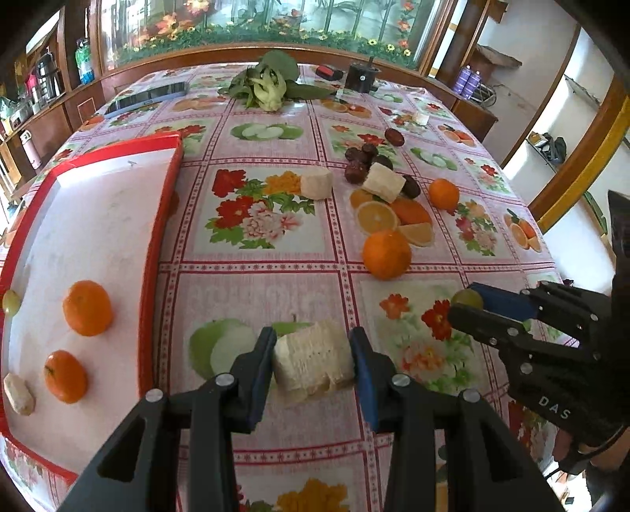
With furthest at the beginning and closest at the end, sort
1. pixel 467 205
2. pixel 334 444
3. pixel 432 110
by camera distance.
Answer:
pixel 432 110, pixel 467 205, pixel 334 444

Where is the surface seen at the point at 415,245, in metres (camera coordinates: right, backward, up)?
(0.092, -0.201, 0.022)

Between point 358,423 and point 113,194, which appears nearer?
point 358,423

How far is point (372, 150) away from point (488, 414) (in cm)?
24.9

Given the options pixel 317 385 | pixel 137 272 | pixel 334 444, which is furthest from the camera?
pixel 137 272

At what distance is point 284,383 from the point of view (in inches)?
3.50

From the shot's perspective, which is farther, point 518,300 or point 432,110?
point 432,110

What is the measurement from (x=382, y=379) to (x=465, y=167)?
381mm

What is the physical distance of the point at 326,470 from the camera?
103mm

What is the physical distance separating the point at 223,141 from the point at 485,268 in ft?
1.04

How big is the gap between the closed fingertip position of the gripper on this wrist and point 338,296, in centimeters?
4.1

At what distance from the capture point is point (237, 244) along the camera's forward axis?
6.66 inches

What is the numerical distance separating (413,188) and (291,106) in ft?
0.73

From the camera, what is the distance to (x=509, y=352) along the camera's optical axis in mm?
88

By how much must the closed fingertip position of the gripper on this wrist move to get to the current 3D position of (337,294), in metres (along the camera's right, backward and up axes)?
(0.018, -0.033, 0.019)

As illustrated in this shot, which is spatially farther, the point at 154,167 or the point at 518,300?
the point at 154,167

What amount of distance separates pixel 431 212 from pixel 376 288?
12.6 centimetres

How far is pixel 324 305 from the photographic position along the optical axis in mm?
158

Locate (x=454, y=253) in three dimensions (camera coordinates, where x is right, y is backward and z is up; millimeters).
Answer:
(139, -206, 17)

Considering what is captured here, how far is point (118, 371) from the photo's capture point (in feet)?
0.34

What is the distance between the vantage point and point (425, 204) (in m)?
0.23

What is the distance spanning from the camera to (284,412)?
11.9 cm

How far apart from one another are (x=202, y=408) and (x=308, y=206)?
0.17 m

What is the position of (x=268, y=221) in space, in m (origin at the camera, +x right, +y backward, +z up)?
(-0.034, -0.184, 0.039)

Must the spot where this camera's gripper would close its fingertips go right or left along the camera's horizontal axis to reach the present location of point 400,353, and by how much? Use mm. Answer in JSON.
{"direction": "right", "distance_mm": 60}

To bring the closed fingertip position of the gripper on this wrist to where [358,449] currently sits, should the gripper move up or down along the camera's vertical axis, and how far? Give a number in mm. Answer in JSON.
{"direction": "down", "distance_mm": 70}

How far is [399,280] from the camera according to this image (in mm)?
179
